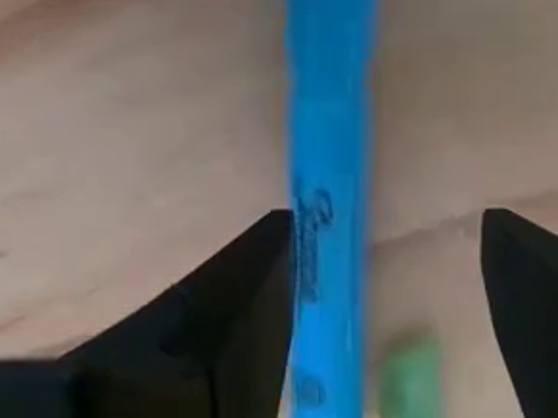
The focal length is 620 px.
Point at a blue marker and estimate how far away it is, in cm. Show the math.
Location: (330, 198)
Edges: (290, 205), (365, 207)
Size in the image = sqrt((365 - 290)^2 + (207 - 205)^2) = 75 px
True size: about 1.6 cm
Depth = focal length * true size / size in the image = 620 * 1.6 / 75 = 13.2 cm
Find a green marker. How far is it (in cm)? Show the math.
Location: (407, 401)
Edges: (380, 403), (441, 403)
Size in the image = 441 - 380 = 61 px
True size: about 1.6 cm
Depth = focal length * true size / size in the image = 620 * 1.6 / 61 = 16.3 cm
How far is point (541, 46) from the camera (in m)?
0.13
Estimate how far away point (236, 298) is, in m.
0.07
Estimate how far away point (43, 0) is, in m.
0.13
